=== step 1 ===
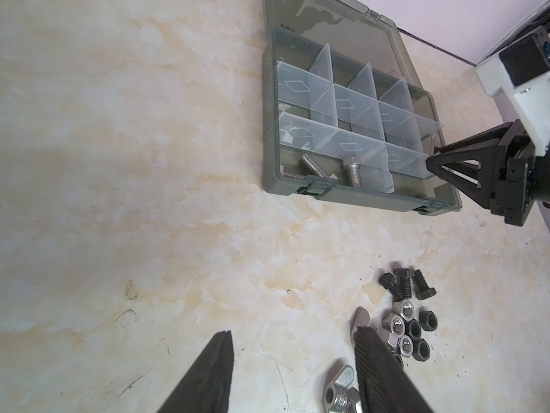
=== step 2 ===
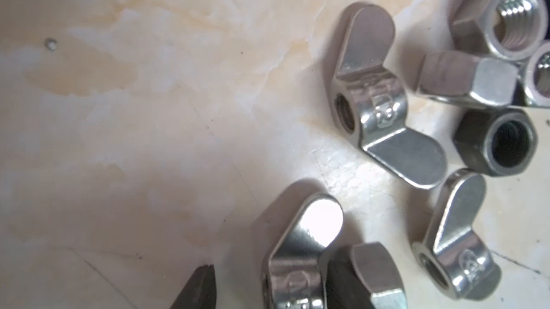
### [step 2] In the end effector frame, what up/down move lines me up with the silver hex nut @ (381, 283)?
Up by 0.8 centimeters.

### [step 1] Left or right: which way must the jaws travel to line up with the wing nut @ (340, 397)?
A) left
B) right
B) right

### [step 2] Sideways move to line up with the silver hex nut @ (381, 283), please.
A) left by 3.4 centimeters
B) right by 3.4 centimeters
B) right by 3.4 centimeters

